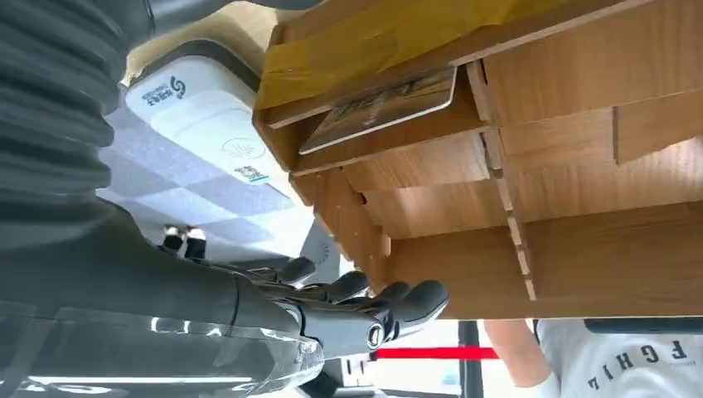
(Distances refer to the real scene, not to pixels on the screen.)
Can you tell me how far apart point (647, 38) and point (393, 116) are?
10.2 cm

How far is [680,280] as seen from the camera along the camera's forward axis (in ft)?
0.634

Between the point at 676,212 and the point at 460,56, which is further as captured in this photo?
the point at 676,212

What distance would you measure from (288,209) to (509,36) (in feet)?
7.663

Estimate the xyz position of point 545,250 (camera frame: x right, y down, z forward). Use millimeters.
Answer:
(126, 32, 232)

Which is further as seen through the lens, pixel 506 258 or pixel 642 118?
pixel 506 258

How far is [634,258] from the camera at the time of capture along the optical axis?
0.207 m

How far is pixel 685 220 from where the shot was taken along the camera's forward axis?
0.669ft

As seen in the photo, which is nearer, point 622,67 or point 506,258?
point 622,67

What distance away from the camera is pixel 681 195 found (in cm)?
20.4

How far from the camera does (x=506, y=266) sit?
0.239m

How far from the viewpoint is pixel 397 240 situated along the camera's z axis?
11.36 inches

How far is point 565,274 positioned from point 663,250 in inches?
2.03

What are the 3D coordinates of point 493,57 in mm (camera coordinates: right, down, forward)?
(60, -61, 150)

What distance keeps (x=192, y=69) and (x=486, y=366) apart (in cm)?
358.6

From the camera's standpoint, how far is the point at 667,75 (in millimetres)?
137

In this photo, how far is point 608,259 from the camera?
0.700ft
